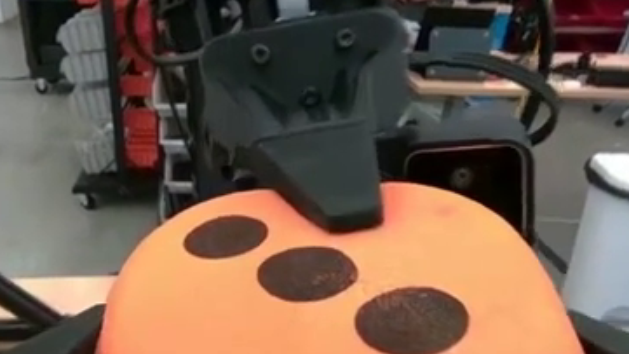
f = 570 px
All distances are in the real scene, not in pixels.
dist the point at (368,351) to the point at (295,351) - 0.010 meters
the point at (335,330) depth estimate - 0.077 meters
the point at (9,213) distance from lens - 2.105 meters
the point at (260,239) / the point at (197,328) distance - 0.023 meters
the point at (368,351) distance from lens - 0.073 meters
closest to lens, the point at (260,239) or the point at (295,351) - the point at (295,351)
